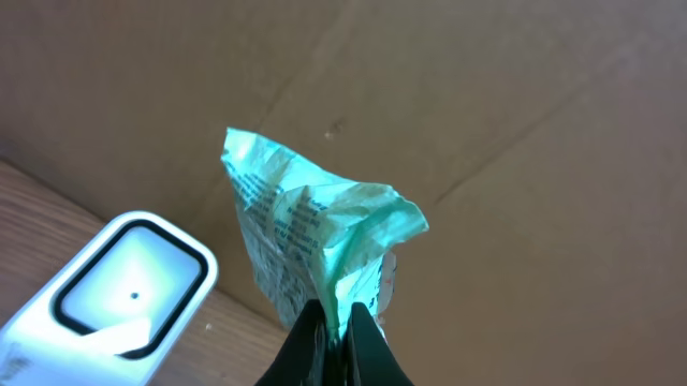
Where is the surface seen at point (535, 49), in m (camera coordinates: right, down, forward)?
(0.114, -0.083, 0.202)

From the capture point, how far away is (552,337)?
1.080ft

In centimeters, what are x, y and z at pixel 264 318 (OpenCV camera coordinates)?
(-8.1, 13.7, 37.3)

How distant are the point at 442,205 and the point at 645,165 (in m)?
0.13

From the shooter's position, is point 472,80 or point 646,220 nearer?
point 472,80

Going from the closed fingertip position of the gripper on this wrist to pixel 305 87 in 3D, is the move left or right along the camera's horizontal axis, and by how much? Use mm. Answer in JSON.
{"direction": "left", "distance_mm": 24}

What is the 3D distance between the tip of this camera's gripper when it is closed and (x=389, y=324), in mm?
288

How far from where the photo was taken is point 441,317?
34.1 cm

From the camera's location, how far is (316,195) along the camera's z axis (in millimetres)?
98

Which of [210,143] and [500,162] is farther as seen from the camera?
[210,143]

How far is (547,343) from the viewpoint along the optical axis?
0.34 metres

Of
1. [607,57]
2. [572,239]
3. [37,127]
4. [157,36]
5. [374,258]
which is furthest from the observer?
[37,127]

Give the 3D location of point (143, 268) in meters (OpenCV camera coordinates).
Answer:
(-0.142, 0.056, 0.250)

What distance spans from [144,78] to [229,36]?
80 millimetres

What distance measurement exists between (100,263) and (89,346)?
0.05 meters

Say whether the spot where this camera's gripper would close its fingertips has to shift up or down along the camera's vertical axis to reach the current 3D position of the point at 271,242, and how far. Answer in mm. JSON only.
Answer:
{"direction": "up", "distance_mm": 19}

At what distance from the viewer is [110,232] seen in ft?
0.82

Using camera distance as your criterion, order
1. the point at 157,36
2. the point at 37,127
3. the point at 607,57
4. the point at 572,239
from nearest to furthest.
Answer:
the point at 607,57 → the point at 157,36 → the point at 572,239 → the point at 37,127

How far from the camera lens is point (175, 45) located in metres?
0.24

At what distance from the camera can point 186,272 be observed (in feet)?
0.86

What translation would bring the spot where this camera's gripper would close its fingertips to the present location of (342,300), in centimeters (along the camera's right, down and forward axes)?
(0.1, -0.8, -1.0)

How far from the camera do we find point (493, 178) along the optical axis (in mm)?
251

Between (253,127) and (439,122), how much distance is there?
13.5 centimetres

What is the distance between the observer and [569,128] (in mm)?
222

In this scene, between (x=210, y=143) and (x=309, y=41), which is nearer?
(x=309, y=41)

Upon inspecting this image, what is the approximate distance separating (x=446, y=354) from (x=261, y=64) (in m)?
0.34

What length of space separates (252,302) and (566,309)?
0.992ft
